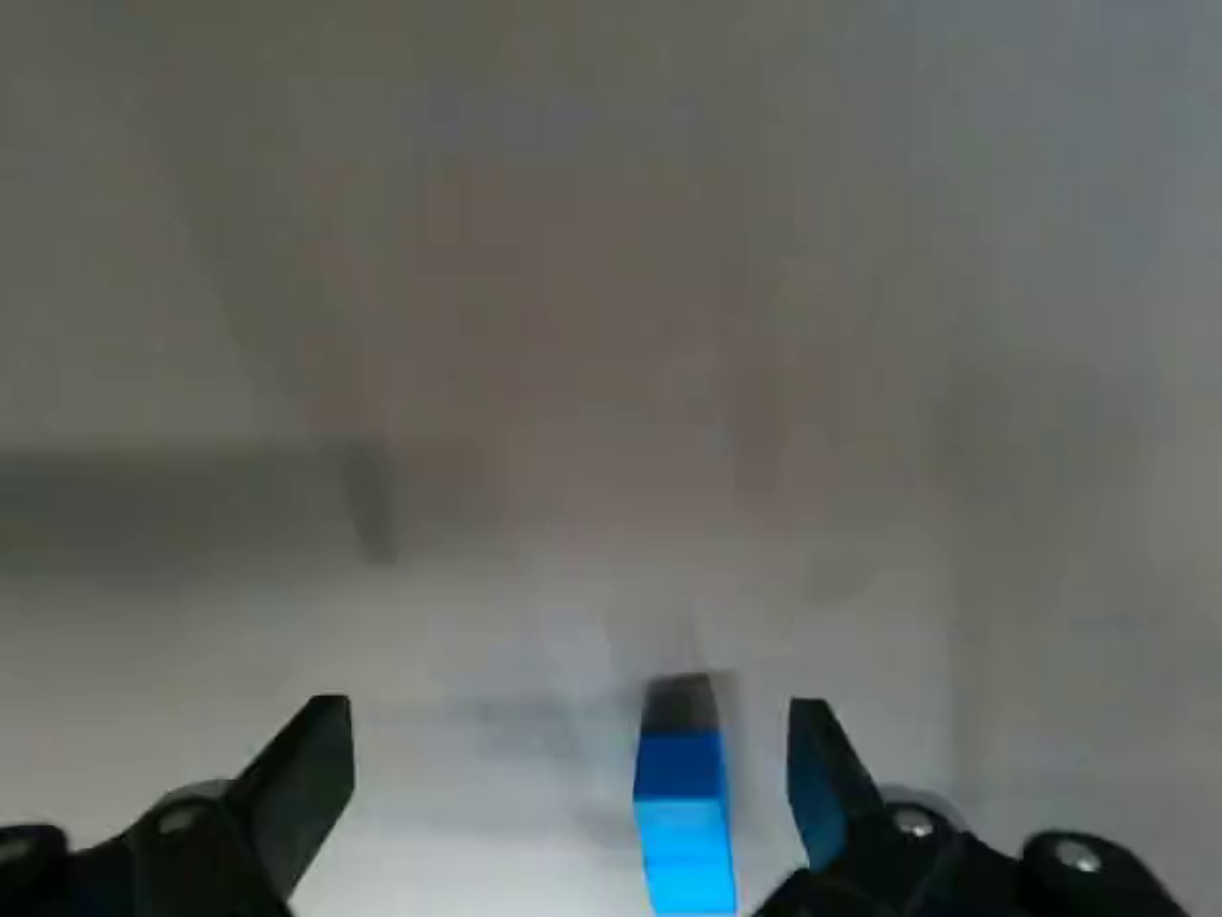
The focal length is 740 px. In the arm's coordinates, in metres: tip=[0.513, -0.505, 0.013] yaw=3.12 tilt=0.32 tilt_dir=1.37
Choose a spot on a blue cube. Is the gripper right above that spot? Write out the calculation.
Blue cube: pixel (680, 816)
Going straight down, the gripper lands at: (581, 673)
Gap right in the picture: about 0.022 m
Gap up in the picture: about -0.022 m
Picture right, in the arm's axes = (cos(yaw), sin(yaw)) = (cos(3.12), sin(3.12)) = (-1.000, 0.022)
Picture up, in the arm's axes = (-sin(yaw), cos(yaw)) = (-0.022, -1.000)
Move = gap right * picture right + gap up * picture up = 0.022 * (-1.000, 0.022) + (-0.022) * (-0.022, -1.000) = (-0.022, 0.022) m
New position = tip + move = (0.513, -0.505) + (-0.022, 0.022) = (0.491, -0.483) m
Distance to move = sqrt((-0.022)^2 + 0.022^2) = 0.031 m
Lined up (within 0.02 m)? 0.031 >= 0.02, so no
